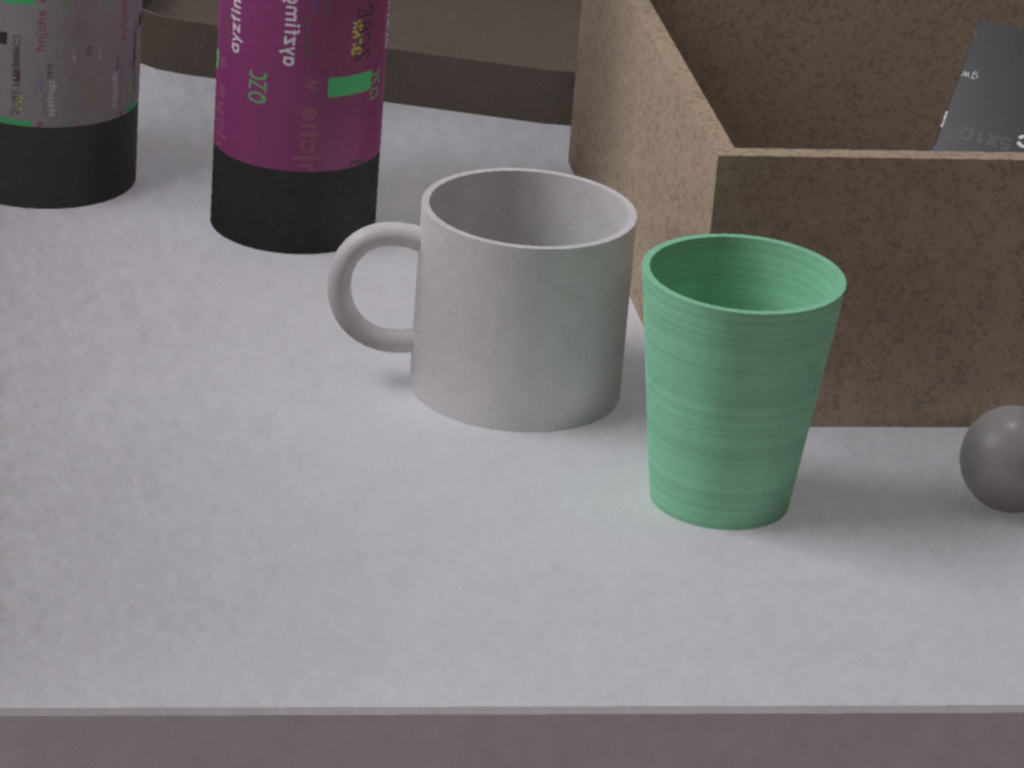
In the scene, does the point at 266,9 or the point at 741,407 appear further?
the point at 266,9

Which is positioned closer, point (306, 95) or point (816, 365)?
point (816, 365)

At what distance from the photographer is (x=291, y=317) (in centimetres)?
155.6

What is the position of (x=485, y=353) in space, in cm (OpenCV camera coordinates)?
(-1.1, -1.2, 145.5)

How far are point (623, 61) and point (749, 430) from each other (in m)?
0.296

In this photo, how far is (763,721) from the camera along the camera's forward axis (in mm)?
1276

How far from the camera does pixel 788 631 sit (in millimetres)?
1328

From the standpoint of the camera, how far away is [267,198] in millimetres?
1611

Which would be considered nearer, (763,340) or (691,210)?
(763,340)

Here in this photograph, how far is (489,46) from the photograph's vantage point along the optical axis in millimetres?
1889

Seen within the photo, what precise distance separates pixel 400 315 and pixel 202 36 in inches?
12.06

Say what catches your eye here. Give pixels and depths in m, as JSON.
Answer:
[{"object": "mug", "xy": [508, 300], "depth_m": 1.444}]

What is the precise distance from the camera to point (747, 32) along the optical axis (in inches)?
68.09

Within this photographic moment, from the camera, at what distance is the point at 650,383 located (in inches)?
54.84

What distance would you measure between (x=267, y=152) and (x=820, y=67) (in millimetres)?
299

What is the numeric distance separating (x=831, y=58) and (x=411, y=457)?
0.406 meters

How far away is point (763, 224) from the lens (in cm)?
145.1

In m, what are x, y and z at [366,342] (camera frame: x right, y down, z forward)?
(-0.060, -0.017, 1.488)
